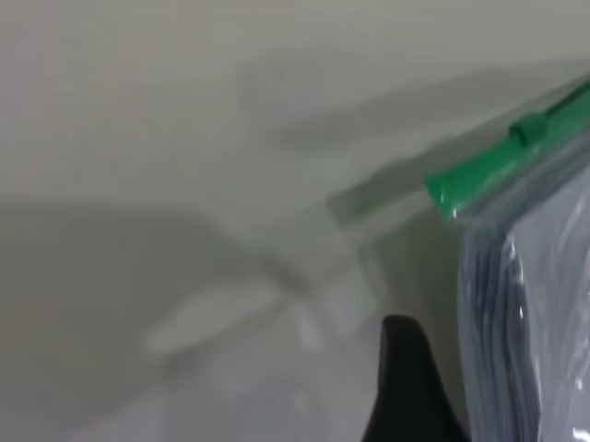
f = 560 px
(1) Taking depth into account, what's the distance between the surface at 370,380 and the surface at 327,374?
A) 3.2 centimetres B) 1.7 centimetres
Solution: B
(2) Report the depth value at the surface at 327,374.
A) 11.7 centimetres B) 37.5 centimetres C) 25.4 centimetres D) 17.3 centimetres
Solution: D
(3) What's the 3D distance the surface at 347,400 to the surface at 7,355?
A) 20.5 centimetres B) 9.5 centimetres
Solution: B
(4) Give the depth of the surface at 347,400 relative to the camera.
A) 33.4 centimetres B) 17.4 centimetres C) 64.0 centimetres
Solution: B
(5) Does the surface at 7,355 lie farther from the camera than the surface at 370,380?
A) No B) Yes
Solution: A
